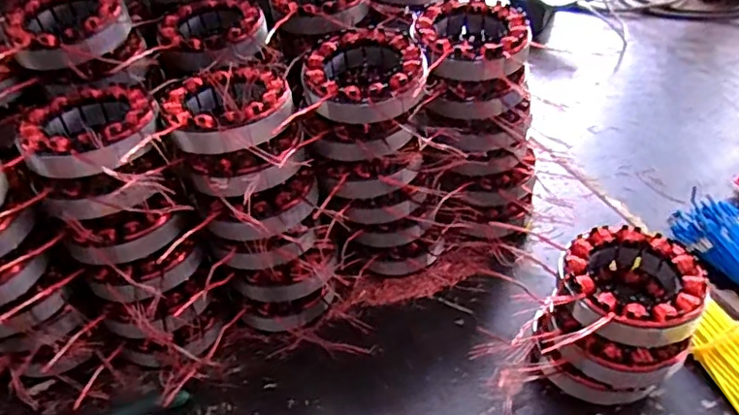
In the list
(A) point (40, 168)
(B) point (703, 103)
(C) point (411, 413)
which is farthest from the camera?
(B) point (703, 103)

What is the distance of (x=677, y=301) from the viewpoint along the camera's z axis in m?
0.35

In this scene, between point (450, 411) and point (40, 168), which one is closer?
point (40, 168)

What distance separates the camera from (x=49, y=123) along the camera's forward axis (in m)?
0.39

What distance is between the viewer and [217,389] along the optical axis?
43.1cm

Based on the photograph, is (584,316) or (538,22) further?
(538,22)

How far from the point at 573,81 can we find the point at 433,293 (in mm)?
409

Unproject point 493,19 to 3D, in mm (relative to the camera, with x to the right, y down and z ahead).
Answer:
(96, -146, 451)

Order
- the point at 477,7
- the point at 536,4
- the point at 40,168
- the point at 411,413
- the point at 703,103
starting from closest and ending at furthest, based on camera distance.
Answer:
the point at 40,168, the point at 411,413, the point at 477,7, the point at 703,103, the point at 536,4

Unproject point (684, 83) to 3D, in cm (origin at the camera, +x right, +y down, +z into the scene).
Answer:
(39.2, -15.4, 72.2)

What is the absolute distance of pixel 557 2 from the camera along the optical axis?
81.2cm

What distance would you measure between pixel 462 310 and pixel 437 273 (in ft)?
0.15

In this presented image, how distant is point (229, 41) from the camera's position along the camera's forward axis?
457 millimetres

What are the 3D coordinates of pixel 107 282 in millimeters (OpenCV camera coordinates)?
(-182, 52, 401)

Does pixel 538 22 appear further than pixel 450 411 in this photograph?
Yes

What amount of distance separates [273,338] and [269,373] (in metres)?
0.03

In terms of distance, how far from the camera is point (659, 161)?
1.981 ft

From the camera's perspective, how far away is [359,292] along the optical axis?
494mm

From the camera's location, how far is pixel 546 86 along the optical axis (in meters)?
0.75

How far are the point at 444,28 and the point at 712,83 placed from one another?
0.45 m

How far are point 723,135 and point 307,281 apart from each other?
506 mm

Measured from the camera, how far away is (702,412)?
394 millimetres

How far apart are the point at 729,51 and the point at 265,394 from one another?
745mm
